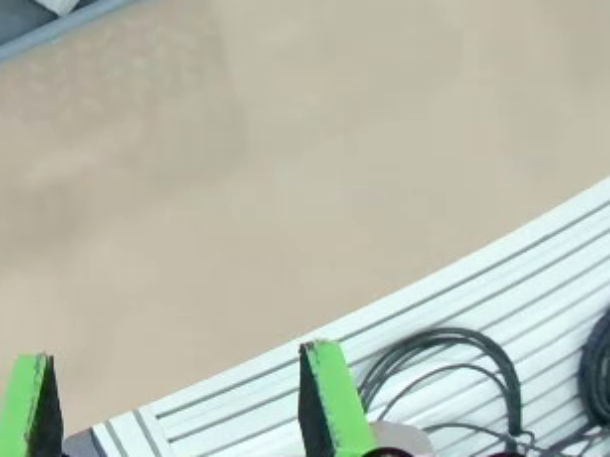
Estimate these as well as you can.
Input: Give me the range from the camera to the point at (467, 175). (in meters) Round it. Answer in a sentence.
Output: The point at (467, 175) appears at a camera distance of 0.52 meters.
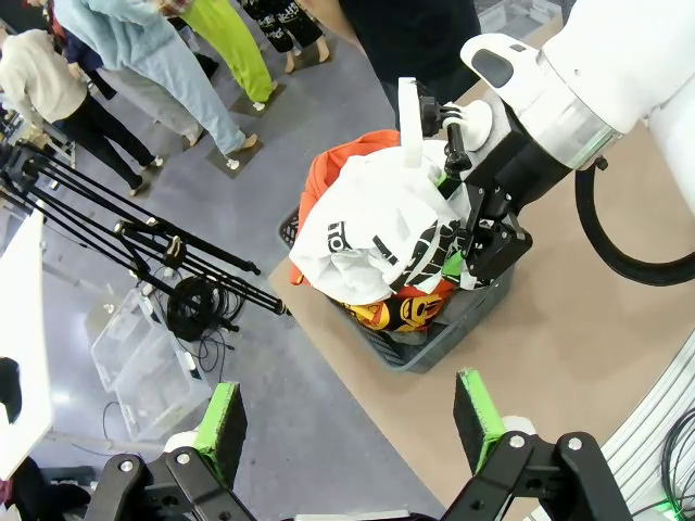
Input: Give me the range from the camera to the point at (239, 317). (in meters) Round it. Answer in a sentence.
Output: The point at (239, 317) appears at a camera distance of 1.82 meters.
